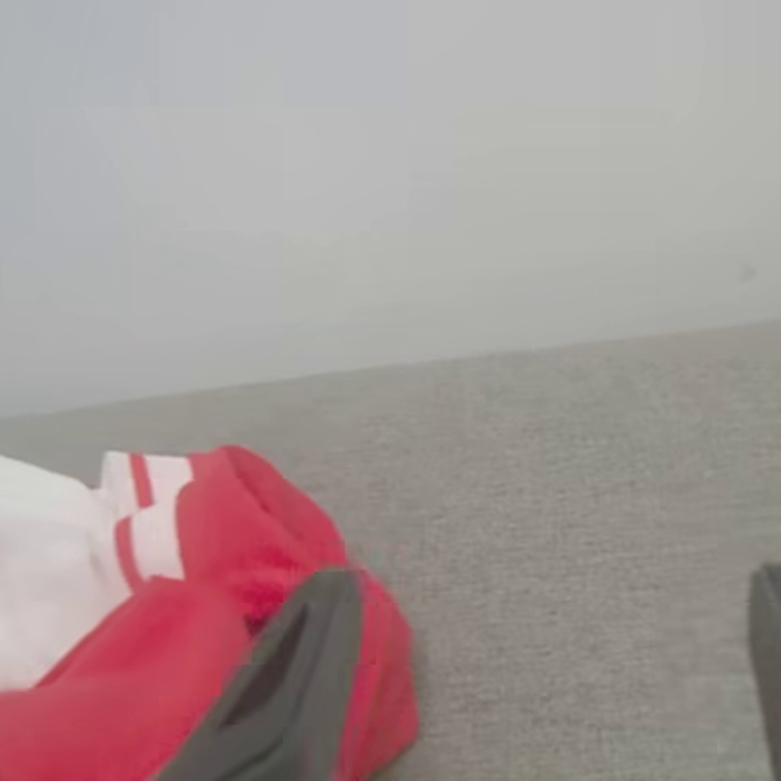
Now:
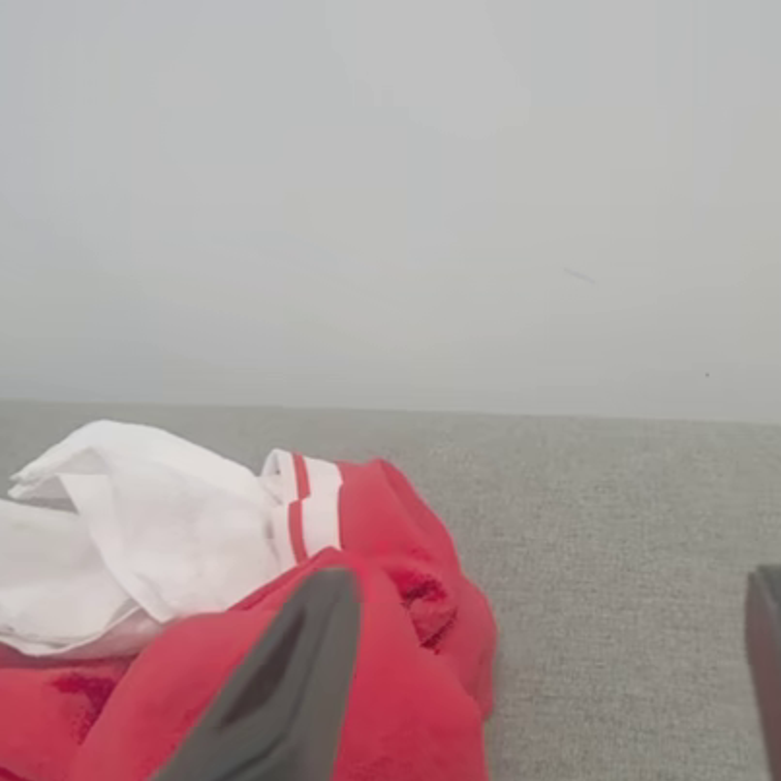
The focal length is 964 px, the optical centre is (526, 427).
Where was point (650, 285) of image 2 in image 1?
[565, 194]
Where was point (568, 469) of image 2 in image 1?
[492, 416]
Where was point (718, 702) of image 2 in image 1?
[693, 675]
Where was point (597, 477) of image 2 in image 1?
[526, 420]
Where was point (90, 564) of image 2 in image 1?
out of view
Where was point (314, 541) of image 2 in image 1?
[147, 565]
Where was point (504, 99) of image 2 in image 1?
[364, 4]
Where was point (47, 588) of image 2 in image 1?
out of view
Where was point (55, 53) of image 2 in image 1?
out of view
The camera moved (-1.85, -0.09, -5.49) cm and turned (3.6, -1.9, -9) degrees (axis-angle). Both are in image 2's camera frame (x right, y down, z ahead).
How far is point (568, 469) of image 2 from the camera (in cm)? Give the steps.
In image 1: (492, 416)
Lens distortion: small
Without the rotation = (492, 416) rotated by (-3.6, 1.9, 9) degrees = (521, 474)
Parallax in x = 521 - 568 = -47 px
Pixels from centre = 521 - 526 = -5 px
Depth = (focal length * move right - pixels from centre * move ahead) / parallax = (964 * (-1.85) - (-5) * (-5.49)) / (-47) = (-1783.4 - 27.45) / (-47) = -1810.85 / (-47) = 38.5 cm
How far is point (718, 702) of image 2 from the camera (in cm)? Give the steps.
In image 1: (693, 675)
Lens distortion: small
Without the rotation = (693, 675) rotated by (-3.6, 1.9, 9) degrees = (683, 769)
Parallax in y = 769 - 702 = 67 px
Pixels from centre = 769 - 427 = 342 px
Depth = (focal length * move down - pixels from centre * move ahead) / parallax = (964 * (-0.09) - 342 * (-5.49)) / 67 = (-86.76 - (-1877.58)) / 67 = 1790.82 / 67 = 26.7 cm
